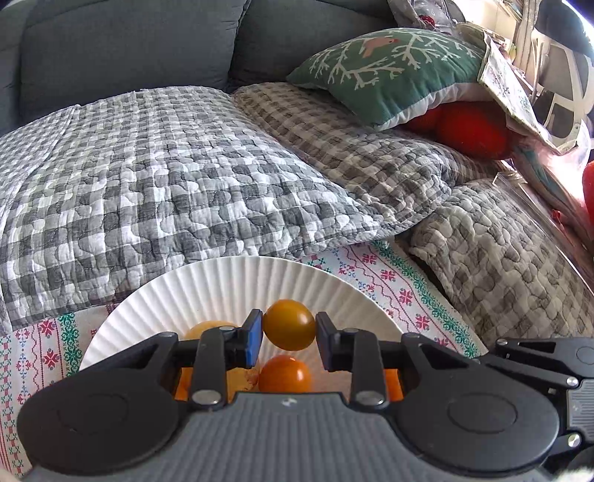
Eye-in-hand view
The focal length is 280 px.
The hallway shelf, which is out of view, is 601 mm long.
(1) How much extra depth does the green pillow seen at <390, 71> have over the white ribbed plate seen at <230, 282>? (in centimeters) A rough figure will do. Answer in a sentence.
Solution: The offset in depth of the green pillow seen at <390, 71> relative to the white ribbed plate seen at <230, 282> is 12 centimetres.
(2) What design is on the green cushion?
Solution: White branches and a reddish-brown bird-like shape
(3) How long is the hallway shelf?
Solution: The hallway shelf is 601 mm long.
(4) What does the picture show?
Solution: A black two-fingered gripper holds a small round orange fruit over a white plate with more fruit, in front of a dark grey sofa with checked quilted covers and a green cushion.
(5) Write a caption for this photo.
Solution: A black gripper holds a small orange fruit above a white plate.
